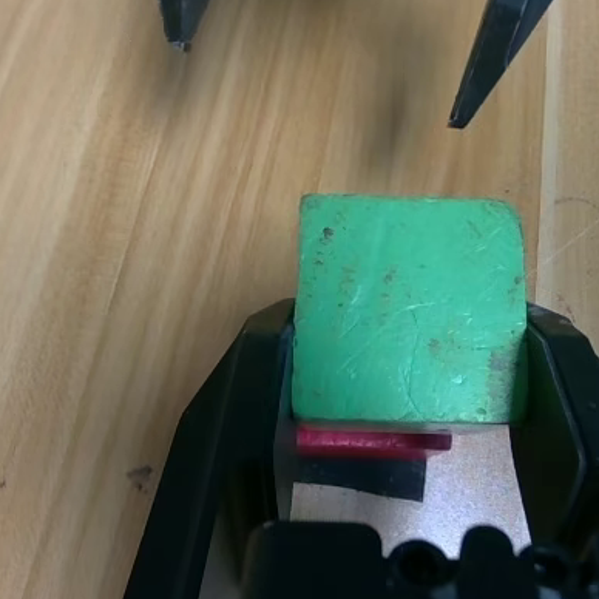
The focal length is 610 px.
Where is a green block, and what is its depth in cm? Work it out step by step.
Position in the image: (411, 297)
Edge pixels: (295, 309), (525, 316)
Apparent size = sqrt((525 - 295)**2 + (316 - 309)**2) = 230 px
Physical size ~ 4.0 cm
Depth = focal length * physical size / apparent size = 610 * 4.0 / 230 = 10.6 cm
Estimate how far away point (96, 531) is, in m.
0.169
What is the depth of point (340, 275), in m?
0.108
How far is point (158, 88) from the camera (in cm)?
21.9
